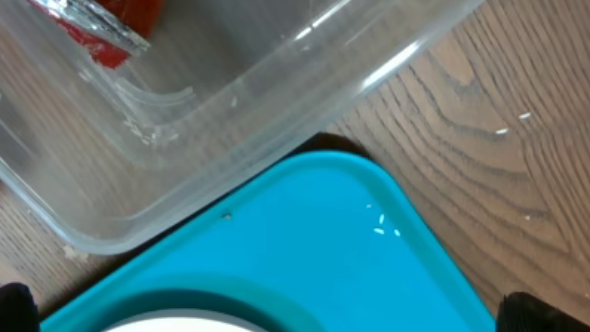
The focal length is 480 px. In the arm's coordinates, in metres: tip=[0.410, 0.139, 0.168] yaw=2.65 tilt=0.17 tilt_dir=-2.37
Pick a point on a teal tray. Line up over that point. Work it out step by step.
Teal tray: pixel (312, 257)
Where the gripper would land: (252, 109)
Offset right in the image ≈ 0.036 m
Offset up in the image ≈ -0.090 m
Image right, in the arm's axes = (cos(yaw), sin(yaw)) = (cos(2.65), sin(2.65)) = (-0.882, 0.472)
Image up, in the arm's axes = (-sin(yaw), cos(yaw)) = (-0.472, -0.882)
Move = offset right · image right + offset up · image up = 0.036 · (-0.882, 0.472) + (-0.090) · (-0.472, -0.882) = (0.011, 0.096) m
Goal = tip + move = (0.410, 0.139) + (0.011, 0.096) = (0.421, 0.235) m
Distance to move = √(0.011² + 0.096²) = 0.097 m
Lined up to begin with (within 0.02 m)? 0.097 ≥ 0.02, so no
